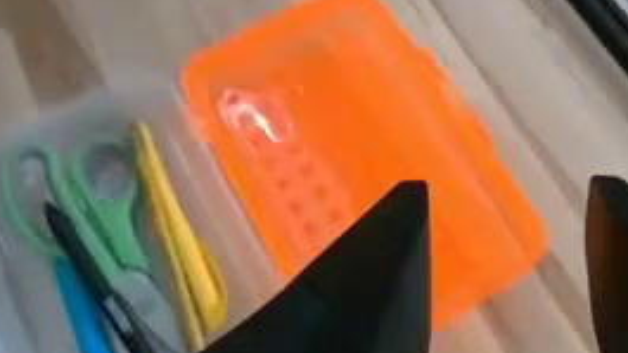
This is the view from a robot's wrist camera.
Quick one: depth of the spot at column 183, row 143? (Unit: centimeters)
That's 47.2 centimeters.

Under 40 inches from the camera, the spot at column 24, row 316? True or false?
True.

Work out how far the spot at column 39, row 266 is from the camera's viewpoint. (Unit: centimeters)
It's about 43.8 centimeters away.

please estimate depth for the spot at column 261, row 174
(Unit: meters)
It's 0.473 meters away.

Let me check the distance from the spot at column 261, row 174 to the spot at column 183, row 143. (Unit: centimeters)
It comes to 4.9 centimeters.

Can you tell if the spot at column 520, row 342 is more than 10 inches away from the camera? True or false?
True.

